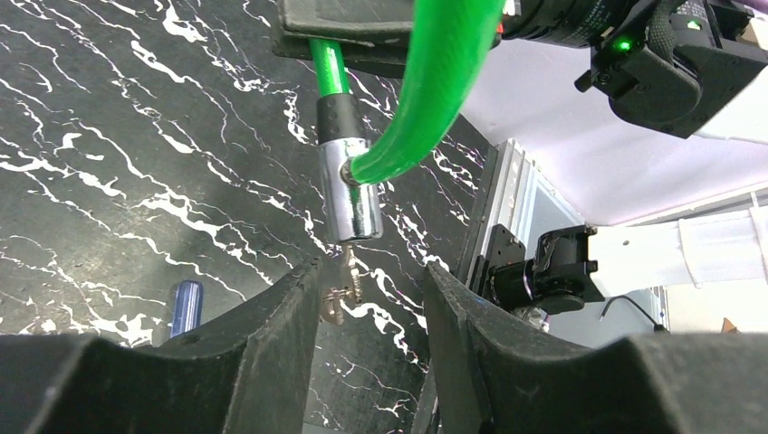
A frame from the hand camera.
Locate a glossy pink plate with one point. I don't see a glossy pink plate.
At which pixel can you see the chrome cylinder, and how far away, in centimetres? (353, 203), 14 cm
